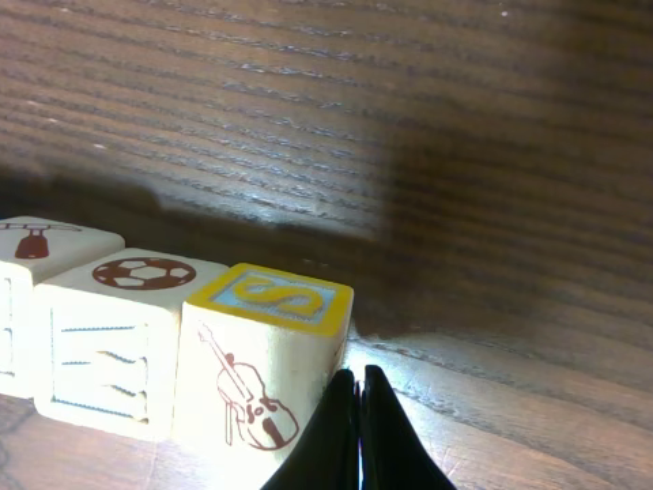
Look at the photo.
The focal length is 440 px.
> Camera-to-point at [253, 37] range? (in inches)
Roughly 3.9 inches from the viewpoint.
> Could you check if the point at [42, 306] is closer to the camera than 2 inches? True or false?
False.
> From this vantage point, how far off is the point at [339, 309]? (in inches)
The point at [339, 309] sits about 3.6 inches away.
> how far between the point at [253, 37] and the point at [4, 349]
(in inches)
Best guess: 3.3 inches.
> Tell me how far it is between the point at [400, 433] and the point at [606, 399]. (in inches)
The distance is about 2.6 inches.
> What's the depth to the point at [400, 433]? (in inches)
The point at [400, 433] sits about 2.6 inches away.
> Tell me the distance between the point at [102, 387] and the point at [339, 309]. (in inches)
About 2.0 inches apart.
